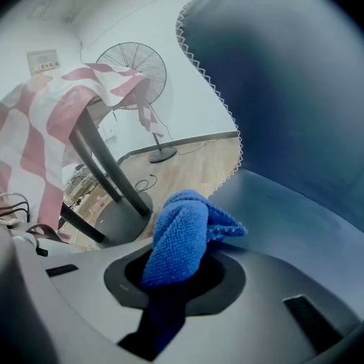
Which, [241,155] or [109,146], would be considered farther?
[109,146]

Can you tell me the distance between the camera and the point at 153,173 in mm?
1165

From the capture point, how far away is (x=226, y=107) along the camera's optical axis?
132 millimetres

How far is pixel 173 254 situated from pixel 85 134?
24.54 inches

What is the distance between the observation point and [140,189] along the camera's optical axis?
1000 mm

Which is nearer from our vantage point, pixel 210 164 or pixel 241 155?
pixel 241 155

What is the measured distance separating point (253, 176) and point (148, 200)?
81.9 cm

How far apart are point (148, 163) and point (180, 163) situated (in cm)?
49.9

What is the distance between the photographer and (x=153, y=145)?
1.723m

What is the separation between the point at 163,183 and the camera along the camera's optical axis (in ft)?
3.230

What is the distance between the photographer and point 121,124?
4.952 ft

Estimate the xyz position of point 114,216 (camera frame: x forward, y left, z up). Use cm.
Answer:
(79.3, 57.1, -29.6)

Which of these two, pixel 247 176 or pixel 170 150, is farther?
pixel 170 150

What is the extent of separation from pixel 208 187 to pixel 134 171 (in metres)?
0.987

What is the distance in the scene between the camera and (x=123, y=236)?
0.634m

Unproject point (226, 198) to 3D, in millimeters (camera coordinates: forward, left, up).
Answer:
(162, -71, -26)

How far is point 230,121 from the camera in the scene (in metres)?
1.257

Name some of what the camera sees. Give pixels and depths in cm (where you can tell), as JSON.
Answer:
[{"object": "seat", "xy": [318, 234]}, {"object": "cloth", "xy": [183, 238], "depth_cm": 7.1}, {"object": "standing fan", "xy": [134, 68]}]
